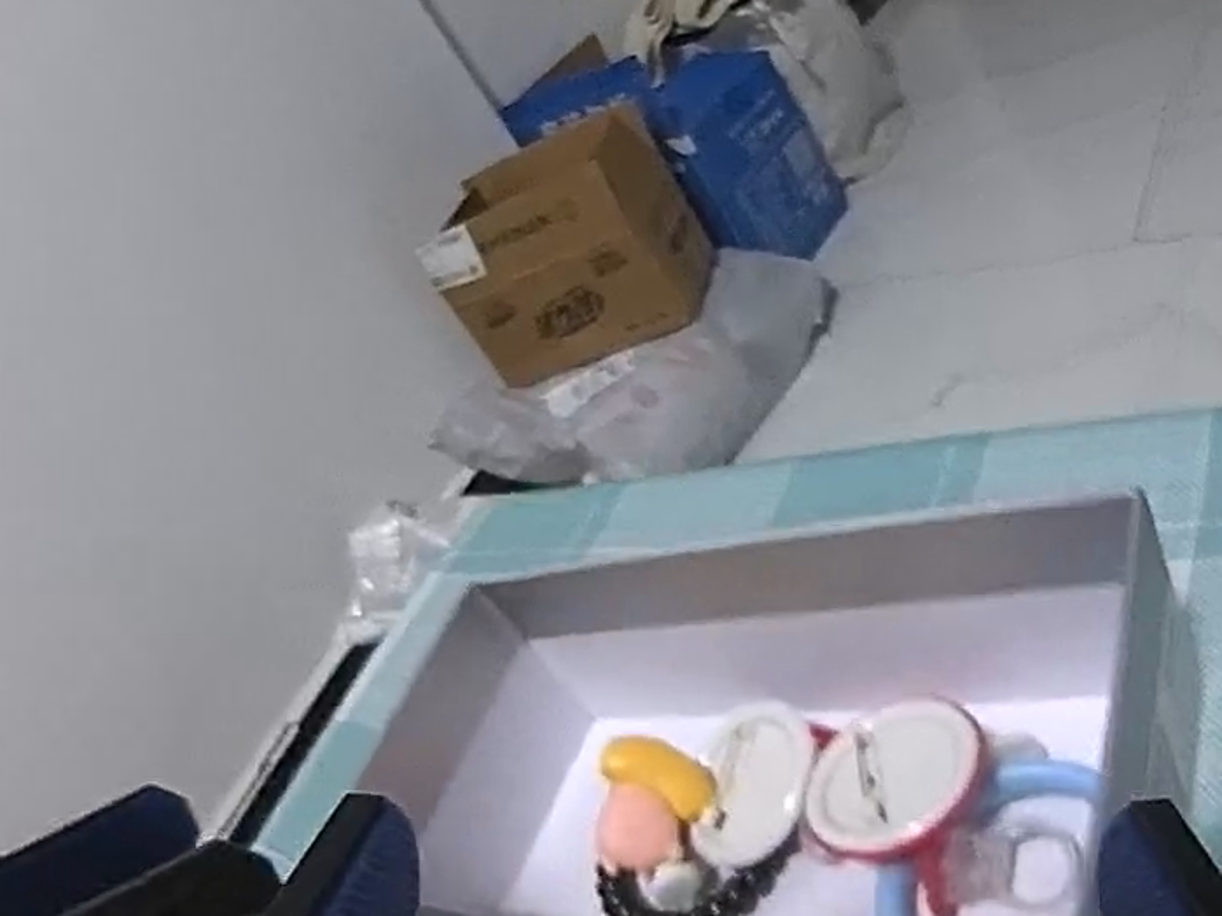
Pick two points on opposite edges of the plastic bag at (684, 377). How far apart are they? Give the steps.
Actual size ≈ 43.7 cm
Opposite edges: (501, 476), (829, 300)
Size in pixels = √((829 − 501)² + (476 − 300)²) = 372 px
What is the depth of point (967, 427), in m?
1.039
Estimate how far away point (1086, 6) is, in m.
1.718
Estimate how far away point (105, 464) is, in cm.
92.2
